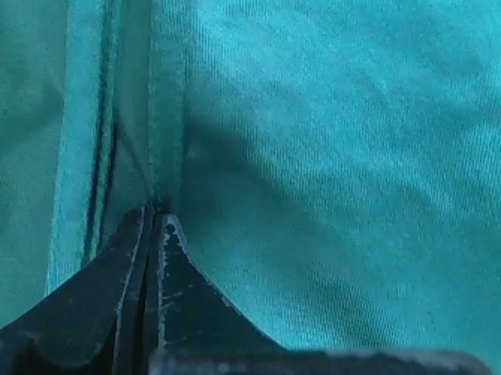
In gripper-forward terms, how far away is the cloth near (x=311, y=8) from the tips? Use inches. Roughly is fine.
1 inch.

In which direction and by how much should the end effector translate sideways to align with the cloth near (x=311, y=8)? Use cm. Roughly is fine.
Right by 4 centimeters.

